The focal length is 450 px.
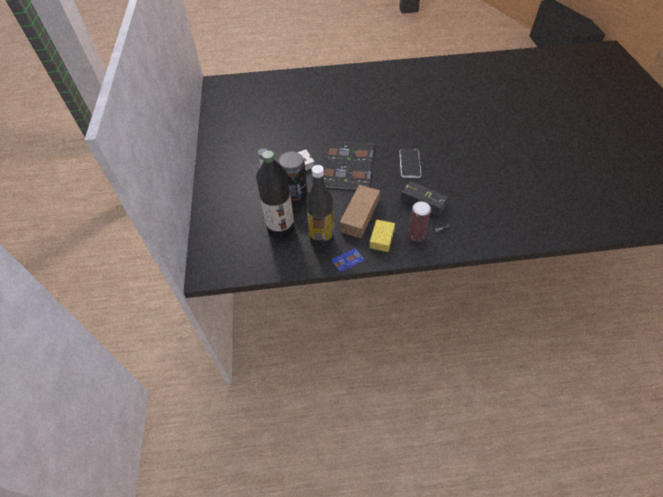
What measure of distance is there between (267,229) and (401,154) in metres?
0.58

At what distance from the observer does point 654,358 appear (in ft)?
6.23

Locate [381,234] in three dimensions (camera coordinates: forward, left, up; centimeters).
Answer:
(137.2, -15.3, 4.2)

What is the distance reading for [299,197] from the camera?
4.935 ft

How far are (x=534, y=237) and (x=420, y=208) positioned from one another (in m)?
0.40

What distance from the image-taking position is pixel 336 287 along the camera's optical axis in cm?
214.3

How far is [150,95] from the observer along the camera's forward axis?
1.20m

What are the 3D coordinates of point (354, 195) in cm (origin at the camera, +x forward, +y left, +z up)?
(145.9, -7.4, 17.1)

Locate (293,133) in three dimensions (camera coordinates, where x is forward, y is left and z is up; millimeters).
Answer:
(1729, 145, 442)

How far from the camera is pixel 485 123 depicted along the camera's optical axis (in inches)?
68.62

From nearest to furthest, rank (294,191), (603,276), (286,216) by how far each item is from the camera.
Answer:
(286,216) < (294,191) < (603,276)

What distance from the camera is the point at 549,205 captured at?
1481mm

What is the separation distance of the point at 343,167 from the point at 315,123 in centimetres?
28.3

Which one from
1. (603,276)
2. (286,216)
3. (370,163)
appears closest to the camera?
(286,216)

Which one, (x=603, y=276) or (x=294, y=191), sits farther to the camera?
(x=603, y=276)

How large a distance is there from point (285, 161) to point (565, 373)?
4.744 ft

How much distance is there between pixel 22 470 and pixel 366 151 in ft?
4.45

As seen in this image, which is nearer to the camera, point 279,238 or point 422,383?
point 279,238

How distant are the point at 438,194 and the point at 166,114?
882mm

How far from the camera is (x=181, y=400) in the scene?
1.84 meters

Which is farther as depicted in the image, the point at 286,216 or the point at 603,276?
the point at 603,276

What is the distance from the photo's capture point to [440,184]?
1550mm

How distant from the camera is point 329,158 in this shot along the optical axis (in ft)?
5.33
